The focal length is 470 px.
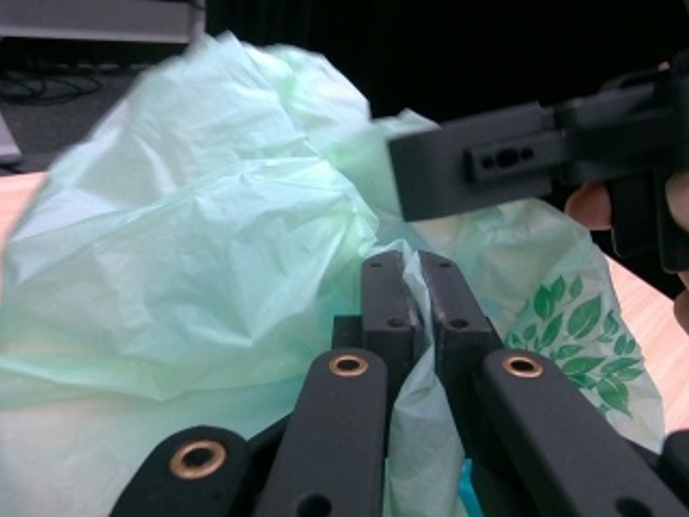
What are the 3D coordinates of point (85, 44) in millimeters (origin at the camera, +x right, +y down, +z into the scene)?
(-1111, -920, 2040)

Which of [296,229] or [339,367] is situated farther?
[296,229]

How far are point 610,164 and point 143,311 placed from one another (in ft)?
0.392

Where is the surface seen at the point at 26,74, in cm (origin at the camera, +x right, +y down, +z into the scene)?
(-128.1, -74.4, 192.9)

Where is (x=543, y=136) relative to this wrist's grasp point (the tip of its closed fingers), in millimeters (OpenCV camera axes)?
(36, -38, 2)

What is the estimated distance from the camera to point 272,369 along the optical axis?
11.5cm

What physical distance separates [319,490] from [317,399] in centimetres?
1.4

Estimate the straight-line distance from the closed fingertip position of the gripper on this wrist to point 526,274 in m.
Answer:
0.045

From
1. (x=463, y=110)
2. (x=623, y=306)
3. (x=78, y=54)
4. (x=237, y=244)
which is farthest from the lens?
(x=78, y=54)

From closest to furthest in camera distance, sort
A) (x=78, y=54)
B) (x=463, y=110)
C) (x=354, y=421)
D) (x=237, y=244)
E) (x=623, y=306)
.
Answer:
(x=354, y=421) → (x=237, y=244) → (x=623, y=306) → (x=463, y=110) → (x=78, y=54)

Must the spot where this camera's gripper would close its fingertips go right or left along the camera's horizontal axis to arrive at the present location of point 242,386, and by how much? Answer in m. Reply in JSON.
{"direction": "left", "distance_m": 0.040}

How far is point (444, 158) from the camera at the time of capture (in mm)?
100

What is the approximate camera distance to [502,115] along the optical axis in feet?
0.383

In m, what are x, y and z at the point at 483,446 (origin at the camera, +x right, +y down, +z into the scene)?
(0.021, 0.028, 0.069)

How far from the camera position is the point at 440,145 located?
0.327 ft

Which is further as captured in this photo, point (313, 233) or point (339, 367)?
point (313, 233)

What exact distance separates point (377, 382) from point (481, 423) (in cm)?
1.9

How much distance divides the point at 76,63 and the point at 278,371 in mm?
2425

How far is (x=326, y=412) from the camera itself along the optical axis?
0.059 meters

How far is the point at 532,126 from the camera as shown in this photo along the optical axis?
0.384ft

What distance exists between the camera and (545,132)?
0.379 feet

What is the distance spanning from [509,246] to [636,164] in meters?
0.039

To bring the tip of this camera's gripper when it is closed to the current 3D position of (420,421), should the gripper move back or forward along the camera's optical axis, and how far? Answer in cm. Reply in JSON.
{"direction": "back", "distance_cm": 4.3}

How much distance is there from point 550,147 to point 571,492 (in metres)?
0.090

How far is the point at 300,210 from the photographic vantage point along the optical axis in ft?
0.396

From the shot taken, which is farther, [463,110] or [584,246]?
[463,110]

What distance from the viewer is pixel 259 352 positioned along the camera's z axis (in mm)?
110
